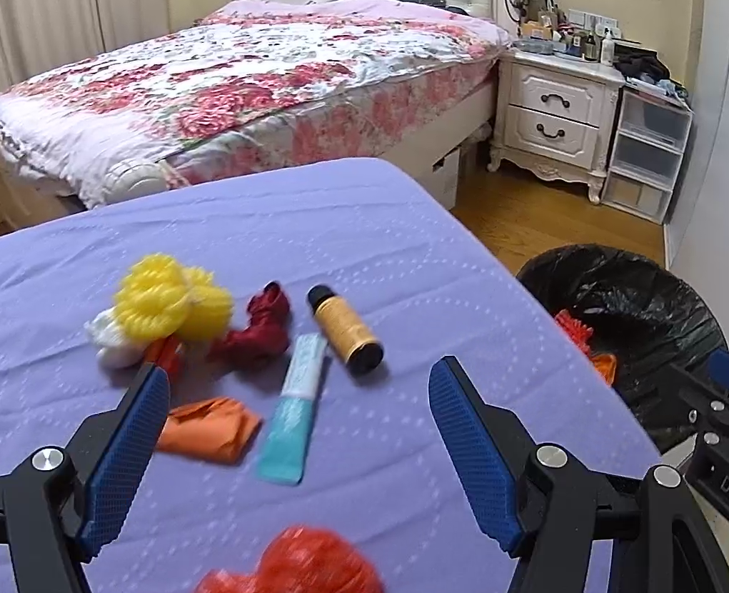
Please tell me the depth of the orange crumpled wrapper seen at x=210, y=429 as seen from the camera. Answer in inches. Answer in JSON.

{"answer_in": 8.4}

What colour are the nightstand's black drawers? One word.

White

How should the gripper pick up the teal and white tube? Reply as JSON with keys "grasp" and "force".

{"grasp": "across its narrow width, near the middle", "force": "gentle"}

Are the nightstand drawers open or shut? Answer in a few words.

Both are shut.

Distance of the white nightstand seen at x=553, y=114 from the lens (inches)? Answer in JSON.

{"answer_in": 61.7}

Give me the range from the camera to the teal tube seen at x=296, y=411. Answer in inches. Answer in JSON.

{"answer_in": 9.1}

